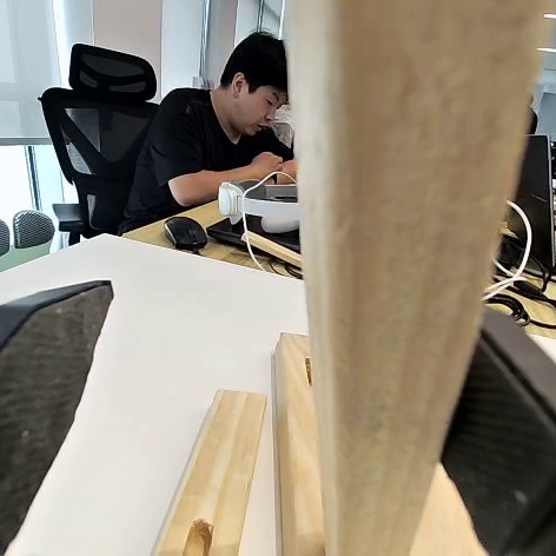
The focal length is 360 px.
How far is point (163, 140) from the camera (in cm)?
96.8
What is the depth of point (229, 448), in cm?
20.7
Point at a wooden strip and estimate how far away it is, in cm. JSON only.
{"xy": [203, 525], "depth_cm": 16.7}
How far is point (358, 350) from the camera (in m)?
0.051
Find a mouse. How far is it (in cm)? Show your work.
Position in the image: (185, 232)
Edges: (165, 234), (205, 234)
Span in pixels = 205 − 165 = 40 px
Physical span ≈ 6.4 cm
Distance = focal length × physical span / span in pixels = 360 × 6.4 / 40 = 57.6 cm
